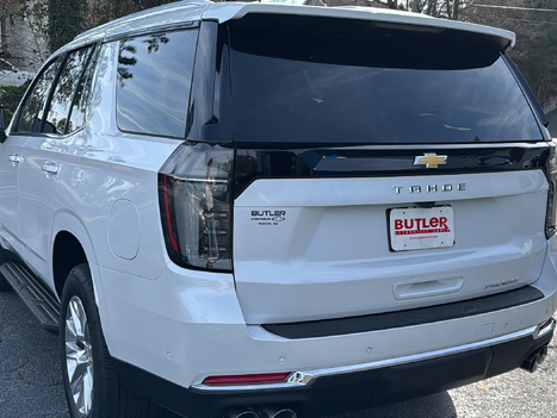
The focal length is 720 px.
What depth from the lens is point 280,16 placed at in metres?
2.73

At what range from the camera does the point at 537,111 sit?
3412 millimetres

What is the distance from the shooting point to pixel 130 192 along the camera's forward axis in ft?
9.32

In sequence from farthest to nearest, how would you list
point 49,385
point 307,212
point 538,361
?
point 49,385, point 538,361, point 307,212

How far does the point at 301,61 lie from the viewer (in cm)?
280

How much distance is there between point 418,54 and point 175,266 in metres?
1.40

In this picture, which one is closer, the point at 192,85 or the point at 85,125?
the point at 192,85

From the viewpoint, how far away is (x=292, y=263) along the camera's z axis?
2603 mm

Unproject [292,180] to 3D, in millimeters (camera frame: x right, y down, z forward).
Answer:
(52, -102, 2574)

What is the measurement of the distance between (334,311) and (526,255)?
105 cm

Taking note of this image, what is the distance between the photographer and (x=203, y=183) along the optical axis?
2.55 m

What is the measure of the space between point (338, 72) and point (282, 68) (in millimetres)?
242

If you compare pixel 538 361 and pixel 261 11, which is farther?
pixel 538 361

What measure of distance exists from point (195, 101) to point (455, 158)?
1052 mm

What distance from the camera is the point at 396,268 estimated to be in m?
2.79

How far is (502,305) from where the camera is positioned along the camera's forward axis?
3.02m

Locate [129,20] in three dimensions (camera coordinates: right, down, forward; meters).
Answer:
(-0.73, -0.92, 3.58)

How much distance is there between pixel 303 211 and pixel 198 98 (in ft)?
1.87

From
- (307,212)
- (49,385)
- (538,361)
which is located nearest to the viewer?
(307,212)

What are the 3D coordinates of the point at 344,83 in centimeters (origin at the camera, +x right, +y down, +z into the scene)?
(26, -49, 284)

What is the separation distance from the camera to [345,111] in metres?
2.78

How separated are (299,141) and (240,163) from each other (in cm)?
24

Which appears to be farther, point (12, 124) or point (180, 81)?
point (12, 124)
